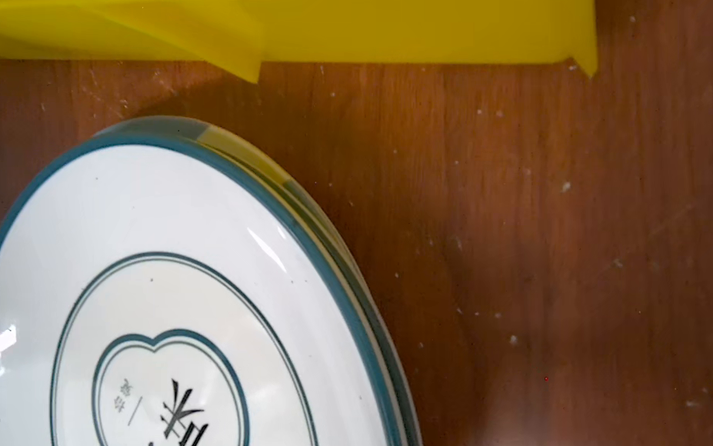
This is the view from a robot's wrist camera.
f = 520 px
Which of these two is further from the camera: point (571, 378), point (81, 77)? -> Point (81, 77)
Point (34, 444) is how far from the camera, in inches? -> 7.4 inches
What's the depth of point (409, 174) in this frame, in inches? -> 6.4 inches
Estimate how far from the lens point (275, 445) is. [inches] -> 5.4 inches
